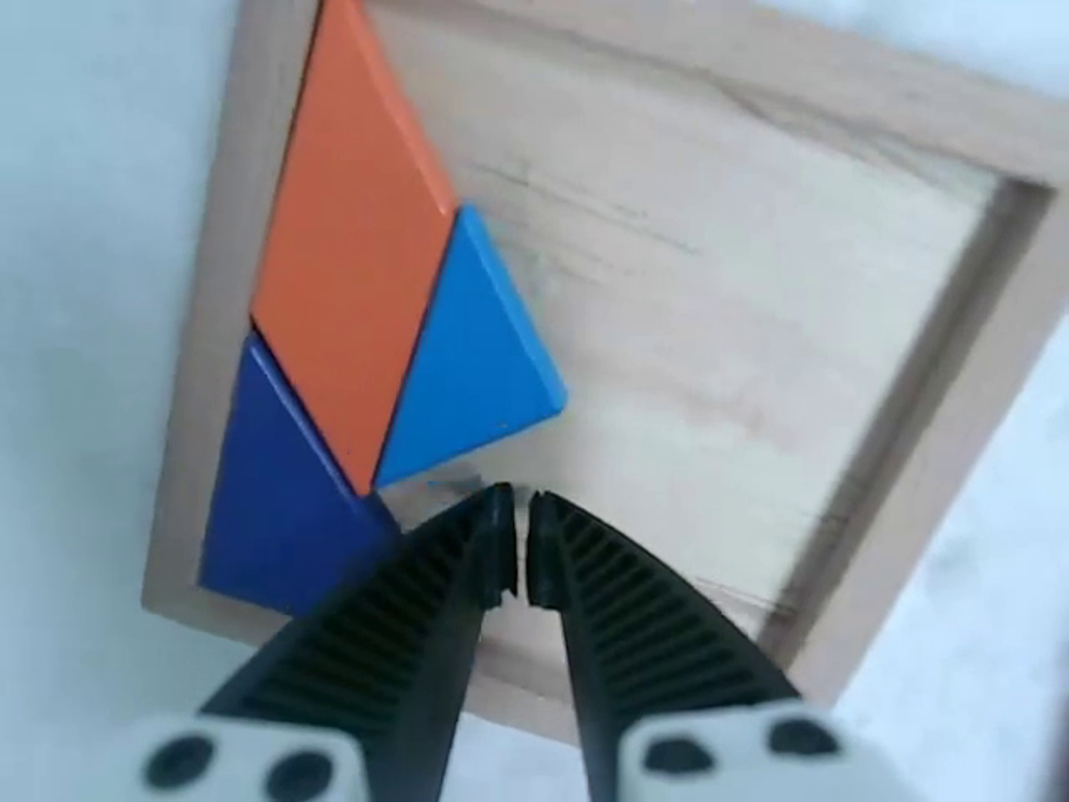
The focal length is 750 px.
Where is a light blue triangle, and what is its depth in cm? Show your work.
Location: (470, 360)
Edge pixels: (418, 344), (564, 390)
Apparent span = sqrt((564 - 418)^2 + (390 - 344)^2) = 153 px
Actual span: about 2.4 cm
Depth = focal length * actual span / apparent span = 750 * 2.4 / 153 = 11.8 cm
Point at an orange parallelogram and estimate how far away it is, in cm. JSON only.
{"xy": [351, 253], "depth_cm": 11.2}
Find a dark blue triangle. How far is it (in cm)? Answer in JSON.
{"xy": [284, 503], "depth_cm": 12.7}
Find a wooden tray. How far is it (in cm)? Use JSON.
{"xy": [984, 435], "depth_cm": 11.5}
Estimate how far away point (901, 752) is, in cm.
14.1
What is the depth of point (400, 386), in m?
0.119
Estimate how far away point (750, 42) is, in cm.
10.1
